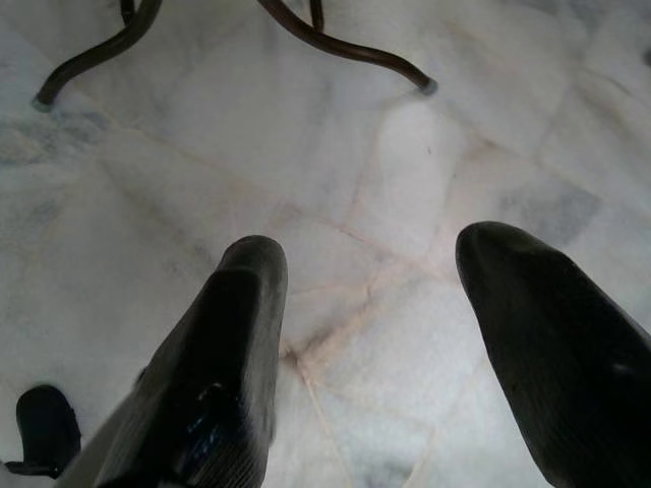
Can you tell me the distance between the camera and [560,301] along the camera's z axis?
0.064 metres

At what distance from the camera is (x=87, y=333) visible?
61.7cm

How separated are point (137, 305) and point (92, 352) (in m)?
0.094

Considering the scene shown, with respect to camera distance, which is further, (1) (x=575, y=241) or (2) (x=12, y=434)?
(1) (x=575, y=241)

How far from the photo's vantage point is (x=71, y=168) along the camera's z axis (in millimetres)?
642

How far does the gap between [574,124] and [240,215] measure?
2.105 ft

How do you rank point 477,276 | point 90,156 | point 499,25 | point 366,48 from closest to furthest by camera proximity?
point 477,276, point 366,48, point 90,156, point 499,25

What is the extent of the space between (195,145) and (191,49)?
0.167 metres

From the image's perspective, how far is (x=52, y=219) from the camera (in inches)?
24.87

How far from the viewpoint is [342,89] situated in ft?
2.255

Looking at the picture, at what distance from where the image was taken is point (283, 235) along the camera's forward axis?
0.656m

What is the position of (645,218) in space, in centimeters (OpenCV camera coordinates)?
(57.4, -4.3, 73.7)

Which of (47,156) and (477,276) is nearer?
(477,276)

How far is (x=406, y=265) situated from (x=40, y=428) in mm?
592

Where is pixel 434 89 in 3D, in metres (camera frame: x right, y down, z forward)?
(0.190, -0.266, 0.717)

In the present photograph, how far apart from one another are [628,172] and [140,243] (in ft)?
2.849

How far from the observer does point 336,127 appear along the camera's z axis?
0.680 metres

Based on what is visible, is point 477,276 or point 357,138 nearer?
point 477,276

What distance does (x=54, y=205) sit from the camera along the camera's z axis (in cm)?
63.4

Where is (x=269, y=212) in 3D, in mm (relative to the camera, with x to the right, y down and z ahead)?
(-92, -46, 657)

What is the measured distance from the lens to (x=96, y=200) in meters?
0.639

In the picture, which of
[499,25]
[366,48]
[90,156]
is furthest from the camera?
[499,25]

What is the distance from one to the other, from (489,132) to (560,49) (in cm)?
27.8
